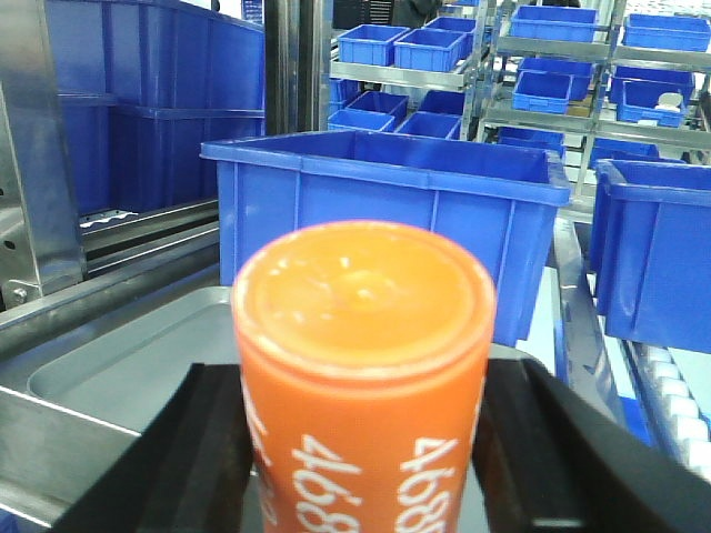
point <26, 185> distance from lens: 463 millimeters.
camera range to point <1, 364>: 430 millimeters.
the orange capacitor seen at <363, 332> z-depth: 84 millimeters.
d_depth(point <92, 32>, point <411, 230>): 720 millimeters.
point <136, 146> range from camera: 883 millimeters.
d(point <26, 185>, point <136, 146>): 441 millimeters.
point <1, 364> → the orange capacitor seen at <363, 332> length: 450 millimeters.
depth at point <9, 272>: 485 millimeters.
